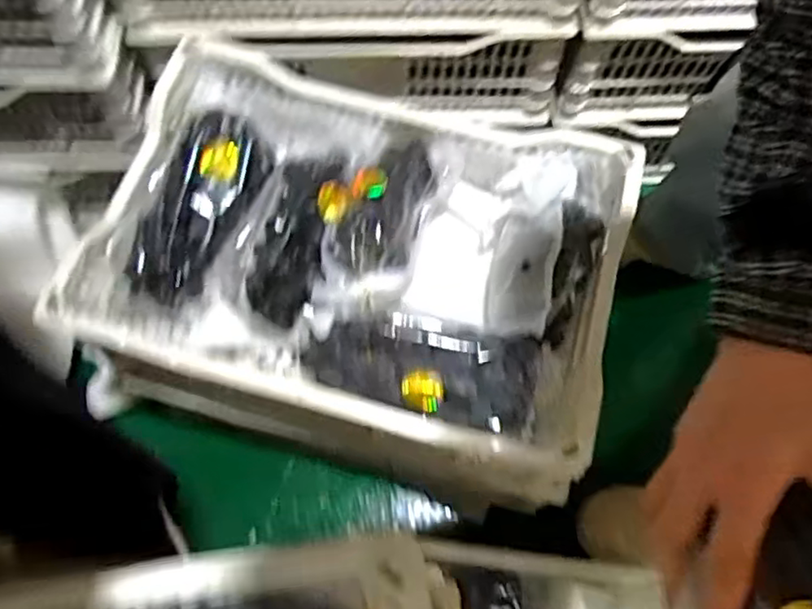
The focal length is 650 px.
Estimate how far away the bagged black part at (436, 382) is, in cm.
63.5
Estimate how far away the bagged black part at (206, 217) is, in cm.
70.3
